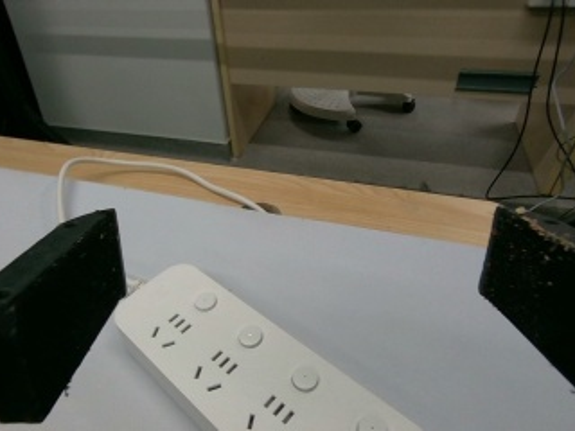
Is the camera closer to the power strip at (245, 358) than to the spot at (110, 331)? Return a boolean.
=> True
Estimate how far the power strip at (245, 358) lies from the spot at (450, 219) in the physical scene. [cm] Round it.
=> 27 cm.
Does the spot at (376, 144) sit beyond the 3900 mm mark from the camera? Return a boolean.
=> False
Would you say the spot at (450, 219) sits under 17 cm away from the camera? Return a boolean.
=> False
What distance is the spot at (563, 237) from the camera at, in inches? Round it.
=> 3 in.
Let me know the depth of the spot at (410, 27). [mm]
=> 1251 mm.
